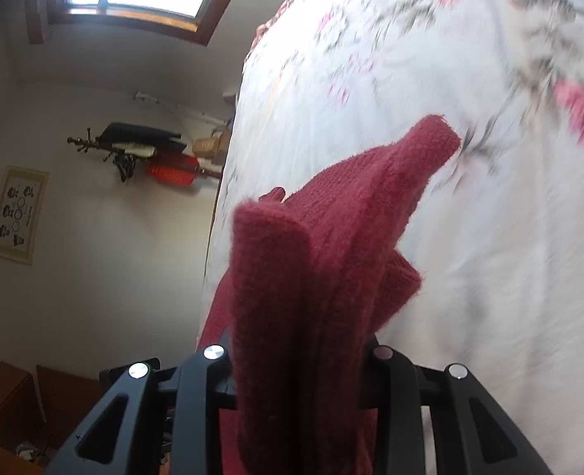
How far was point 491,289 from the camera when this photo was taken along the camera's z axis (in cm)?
15.3

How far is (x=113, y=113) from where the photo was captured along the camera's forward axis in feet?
5.880

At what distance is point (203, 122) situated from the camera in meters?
2.343

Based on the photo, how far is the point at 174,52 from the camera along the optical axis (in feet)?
5.013

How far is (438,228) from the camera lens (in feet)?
0.701

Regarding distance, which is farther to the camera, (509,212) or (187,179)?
(187,179)

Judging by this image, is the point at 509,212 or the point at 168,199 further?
the point at 168,199

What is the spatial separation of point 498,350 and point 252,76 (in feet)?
3.771

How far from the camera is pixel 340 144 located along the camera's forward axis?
15.33 inches

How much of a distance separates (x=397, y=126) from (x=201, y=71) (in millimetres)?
2220

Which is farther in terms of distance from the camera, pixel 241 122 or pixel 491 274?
pixel 241 122

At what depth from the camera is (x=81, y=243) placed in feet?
5.395

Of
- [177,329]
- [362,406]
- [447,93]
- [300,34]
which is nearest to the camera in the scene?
[362,406]

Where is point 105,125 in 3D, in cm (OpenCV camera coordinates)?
(-178.9, -108.3, 175.6)

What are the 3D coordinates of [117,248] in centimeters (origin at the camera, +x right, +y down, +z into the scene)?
(-152.1, 8.8, 182.9)

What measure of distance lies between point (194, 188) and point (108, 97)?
1415 mm

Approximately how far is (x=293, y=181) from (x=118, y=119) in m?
2.388

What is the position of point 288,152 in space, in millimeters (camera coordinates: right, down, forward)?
(-9, -186, 536)

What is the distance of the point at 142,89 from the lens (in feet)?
6.094

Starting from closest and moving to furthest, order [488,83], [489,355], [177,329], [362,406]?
[362,406]
[489,355]
[488,83]
[177,329]

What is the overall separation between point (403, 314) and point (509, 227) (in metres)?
0.131

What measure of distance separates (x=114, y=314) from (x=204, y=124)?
80.89 inches

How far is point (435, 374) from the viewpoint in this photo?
71mm
